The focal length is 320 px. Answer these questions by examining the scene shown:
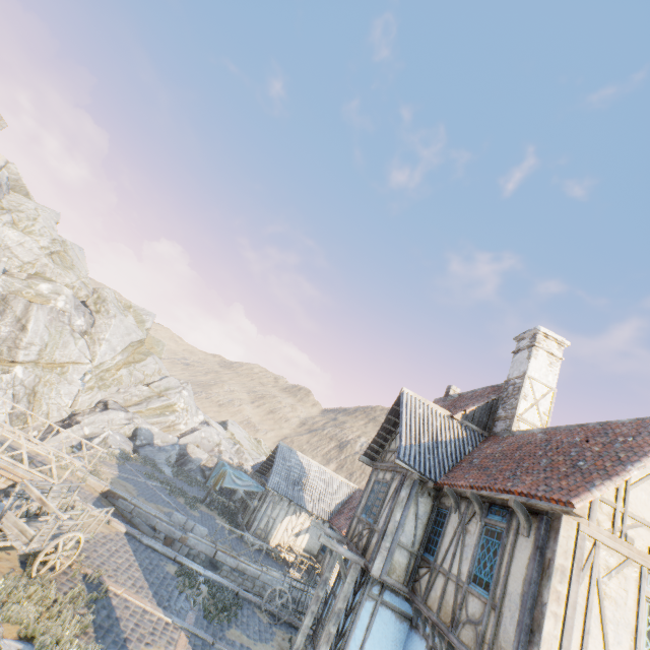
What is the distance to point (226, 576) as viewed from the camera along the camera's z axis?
55.9 feet

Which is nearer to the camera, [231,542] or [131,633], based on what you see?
[131,633]

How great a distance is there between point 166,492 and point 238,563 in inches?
312

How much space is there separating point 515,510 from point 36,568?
11558mm

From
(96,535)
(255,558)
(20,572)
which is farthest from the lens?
(255,558)

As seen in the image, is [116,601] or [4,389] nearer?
[116,601]

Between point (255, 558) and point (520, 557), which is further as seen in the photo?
point (255, 558)

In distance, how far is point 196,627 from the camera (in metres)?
10.1

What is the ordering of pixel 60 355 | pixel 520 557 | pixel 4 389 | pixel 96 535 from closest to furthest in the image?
pixel 520 557 < pixel 96 535 < pixel 4 389 < pixel 60 355

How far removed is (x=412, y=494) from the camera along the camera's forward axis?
10.0m

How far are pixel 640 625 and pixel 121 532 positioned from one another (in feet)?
52.7

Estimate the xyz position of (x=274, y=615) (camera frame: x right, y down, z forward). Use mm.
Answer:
(-2094, 12122, 13539)

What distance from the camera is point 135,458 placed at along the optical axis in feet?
83.9

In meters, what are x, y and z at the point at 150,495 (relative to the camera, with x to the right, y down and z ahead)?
(-10.58, 10.34, 19.75)

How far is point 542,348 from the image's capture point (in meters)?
13.2

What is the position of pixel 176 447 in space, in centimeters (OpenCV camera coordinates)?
(-1418, 1166, 3097)

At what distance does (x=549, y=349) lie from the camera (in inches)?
525

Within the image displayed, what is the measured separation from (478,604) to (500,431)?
7035mm

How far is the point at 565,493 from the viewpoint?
19.0ft

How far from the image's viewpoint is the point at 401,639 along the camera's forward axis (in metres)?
9.16

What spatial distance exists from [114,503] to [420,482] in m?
15.7

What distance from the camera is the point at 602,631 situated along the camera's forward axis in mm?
5414

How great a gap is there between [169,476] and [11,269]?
75.5 ft
